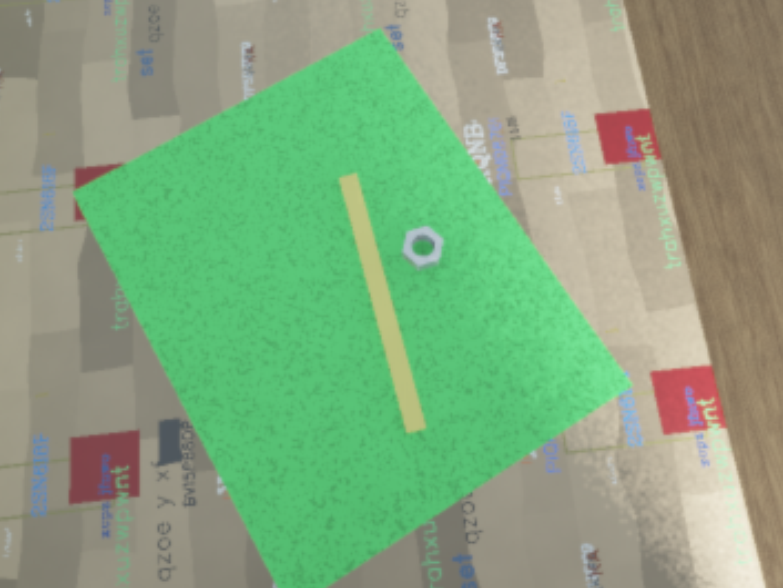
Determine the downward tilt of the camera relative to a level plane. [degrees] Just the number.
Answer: 75
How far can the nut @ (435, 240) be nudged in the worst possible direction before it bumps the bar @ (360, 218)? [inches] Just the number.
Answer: 0.9
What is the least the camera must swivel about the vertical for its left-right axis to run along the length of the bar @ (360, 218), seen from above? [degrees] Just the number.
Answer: 75
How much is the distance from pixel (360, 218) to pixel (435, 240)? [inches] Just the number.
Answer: 3.4
